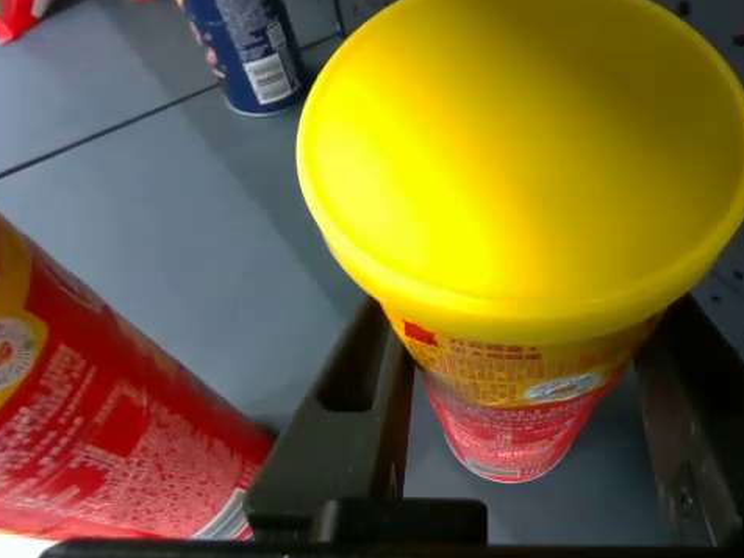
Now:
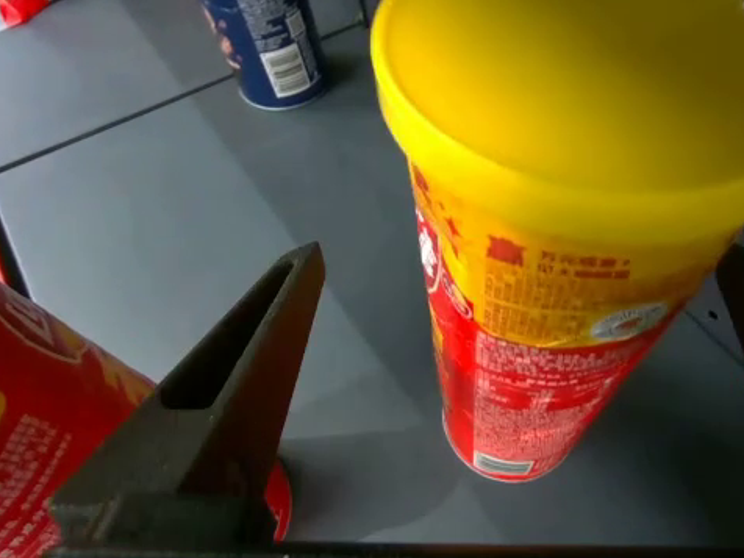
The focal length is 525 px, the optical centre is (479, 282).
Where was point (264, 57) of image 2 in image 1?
[248, 66]
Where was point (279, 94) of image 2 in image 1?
[262, 101]
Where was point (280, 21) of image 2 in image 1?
[261, 32]
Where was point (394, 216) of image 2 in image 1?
hidden
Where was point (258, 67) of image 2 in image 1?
[242, 76]
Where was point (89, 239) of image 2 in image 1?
[85, 238]
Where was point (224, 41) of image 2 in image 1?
[209, 52]
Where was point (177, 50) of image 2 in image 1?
[164, 62]
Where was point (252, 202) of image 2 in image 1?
[239, 201]
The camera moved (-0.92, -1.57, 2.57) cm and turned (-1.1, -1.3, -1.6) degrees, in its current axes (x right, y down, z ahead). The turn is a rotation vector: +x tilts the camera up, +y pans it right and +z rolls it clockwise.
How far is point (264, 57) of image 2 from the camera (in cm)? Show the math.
In image 1: (248, 66)
Lens distortion: small
With the camera's turn undone = (248, 66) rotated by (1.1, 1.3, 1.6) degrees = (266, 50)
Disparity in y = 50 - 57 = -7 px, too small to triangulate
Depth ≈ 34.2 cm
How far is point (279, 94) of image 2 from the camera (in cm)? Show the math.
In image 1: (262, 101)
Lens distortion: small
With the camera's turn undone = (262, 101) rotated by (1.1, 1.3, 1.6) degrees = (280, 86)
Disparity in y = 86 - 94 = -8 px, too small to triangulate
Depth ≈ 36.8 cm
